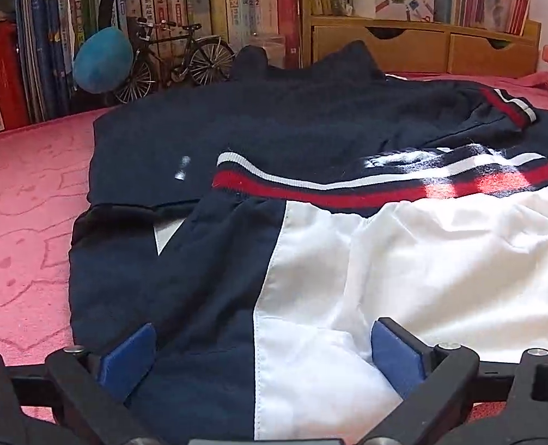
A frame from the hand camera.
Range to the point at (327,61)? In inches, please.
approximately 18.7 in
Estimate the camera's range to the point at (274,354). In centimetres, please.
approximately 13.9 cm
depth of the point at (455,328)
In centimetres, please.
approximately 14.8 cm
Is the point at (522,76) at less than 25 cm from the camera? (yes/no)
no
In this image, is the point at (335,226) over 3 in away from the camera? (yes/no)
yes
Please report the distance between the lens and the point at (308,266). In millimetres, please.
approximately 171 mm
